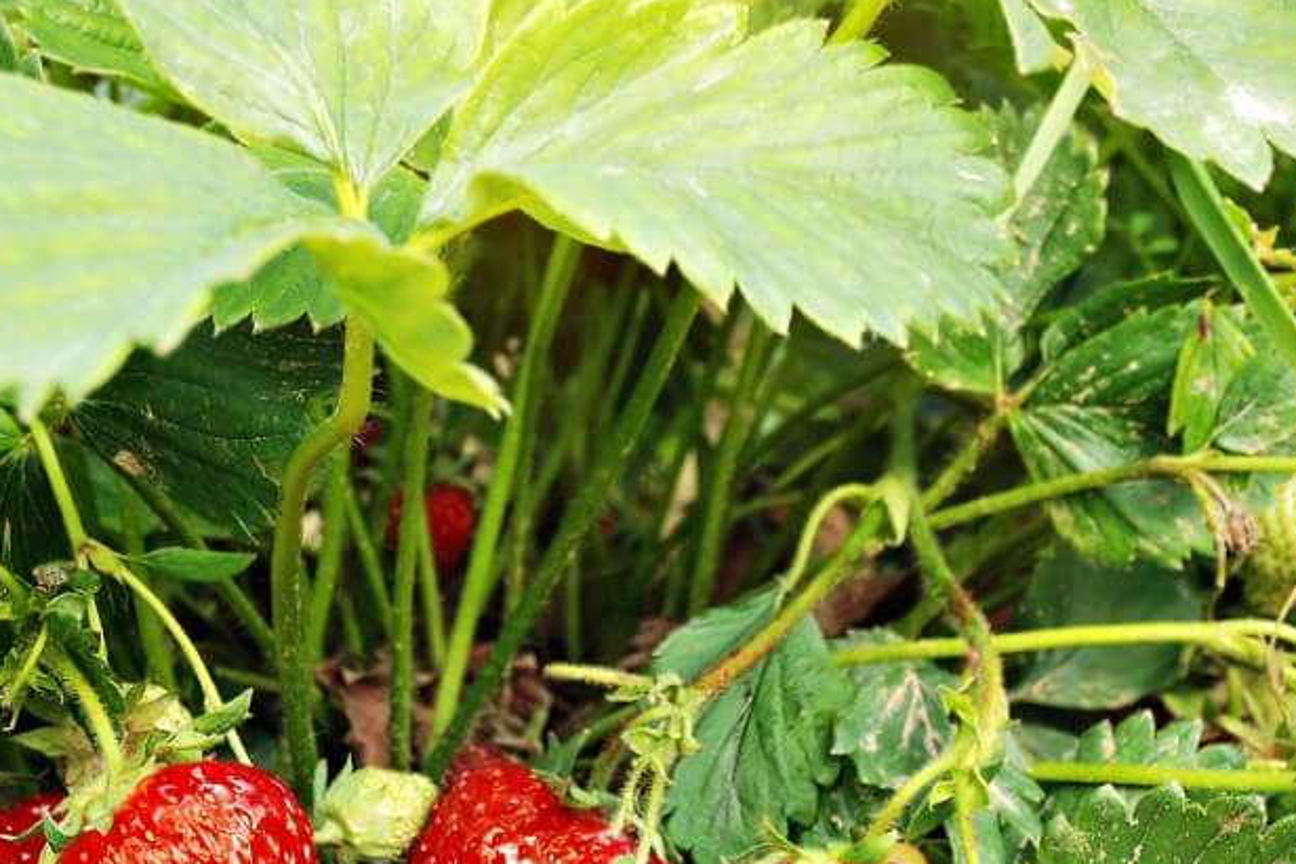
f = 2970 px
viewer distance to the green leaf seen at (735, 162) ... 12.6 inches
